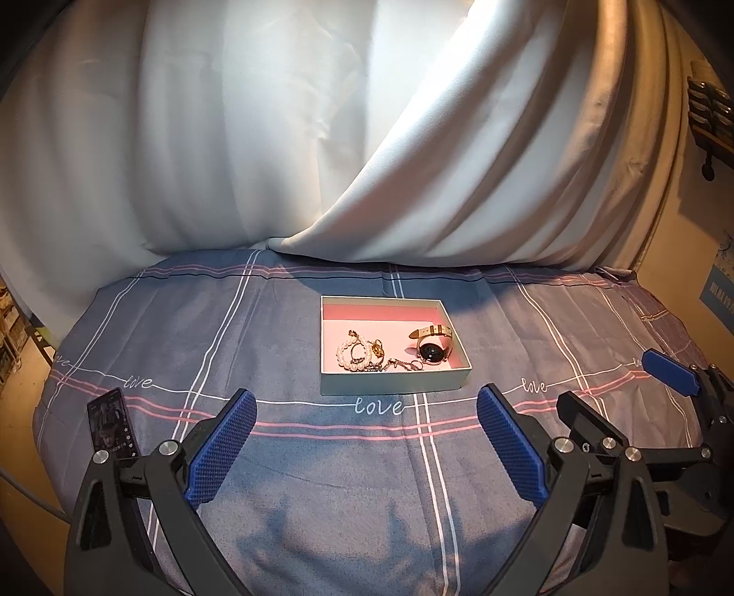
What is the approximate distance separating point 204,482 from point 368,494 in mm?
239

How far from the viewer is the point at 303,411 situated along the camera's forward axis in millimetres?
328

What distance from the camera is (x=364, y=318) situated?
47.3 cm

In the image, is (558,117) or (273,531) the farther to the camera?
(558,117)

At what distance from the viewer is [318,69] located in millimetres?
324

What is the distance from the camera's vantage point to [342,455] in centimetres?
28.7

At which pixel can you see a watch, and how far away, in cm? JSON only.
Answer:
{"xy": [432, 350], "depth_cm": 42.8}

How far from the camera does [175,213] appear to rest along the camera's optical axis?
46.2cm

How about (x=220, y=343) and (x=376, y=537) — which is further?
(x=220, y=343)

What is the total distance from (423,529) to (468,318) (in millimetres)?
376

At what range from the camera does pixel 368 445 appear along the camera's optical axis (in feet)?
0.992

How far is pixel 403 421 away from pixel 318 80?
53.7cm

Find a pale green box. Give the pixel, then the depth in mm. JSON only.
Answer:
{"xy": [390, 383], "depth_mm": 349}

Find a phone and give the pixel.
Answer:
(113,427)

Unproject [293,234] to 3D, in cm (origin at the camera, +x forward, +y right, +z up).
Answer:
(58.1, -15.8, 16.2)

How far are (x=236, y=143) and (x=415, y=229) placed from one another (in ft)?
1.101

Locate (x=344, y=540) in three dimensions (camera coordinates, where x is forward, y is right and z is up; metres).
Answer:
(0.204, -0.022, -0.225)

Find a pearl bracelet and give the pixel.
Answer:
[353,353]

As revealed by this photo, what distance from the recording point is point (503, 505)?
0.764ft

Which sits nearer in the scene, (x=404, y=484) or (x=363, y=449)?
(x=404, y=484)

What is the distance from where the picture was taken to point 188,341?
39.3cm
